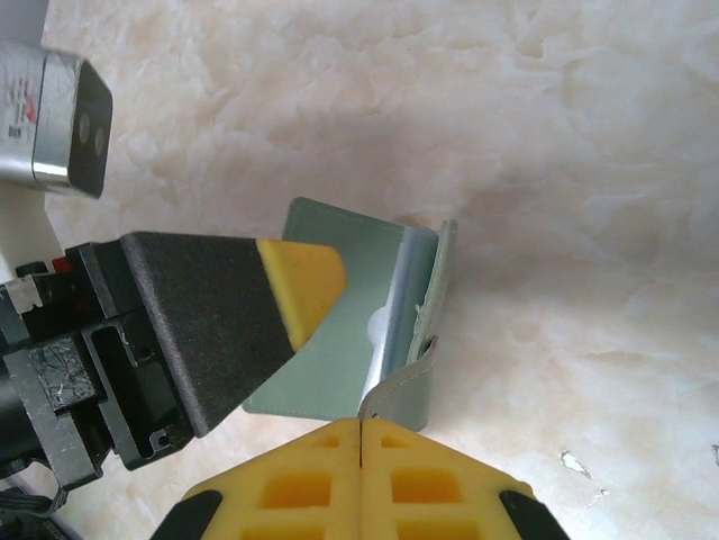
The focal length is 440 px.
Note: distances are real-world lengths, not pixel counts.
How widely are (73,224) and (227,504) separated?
1.480 feet

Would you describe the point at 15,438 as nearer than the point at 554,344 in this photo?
Yes

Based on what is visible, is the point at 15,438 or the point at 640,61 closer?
the point at 15,438

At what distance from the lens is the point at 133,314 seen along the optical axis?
0.392ft

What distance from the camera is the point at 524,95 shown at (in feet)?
0.679

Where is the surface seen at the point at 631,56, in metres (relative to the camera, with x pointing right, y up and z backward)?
(0.115, 0.092, -0.184)

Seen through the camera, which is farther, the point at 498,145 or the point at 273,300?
the point at 498,145

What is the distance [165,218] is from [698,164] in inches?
13.13

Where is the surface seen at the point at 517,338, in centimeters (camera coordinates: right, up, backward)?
(7.1, -2.8, -19.7)

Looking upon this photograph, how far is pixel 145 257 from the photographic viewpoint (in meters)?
0.114

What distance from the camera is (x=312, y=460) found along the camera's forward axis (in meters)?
0.073

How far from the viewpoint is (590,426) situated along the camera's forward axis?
0.178m

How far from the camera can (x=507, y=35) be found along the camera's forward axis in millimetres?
214

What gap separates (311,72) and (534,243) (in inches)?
7.01

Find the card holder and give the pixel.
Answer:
(337, 336)

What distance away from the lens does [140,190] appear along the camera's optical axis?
368 millimetres

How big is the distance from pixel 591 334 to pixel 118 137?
408 mm

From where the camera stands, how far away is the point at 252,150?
301 mm
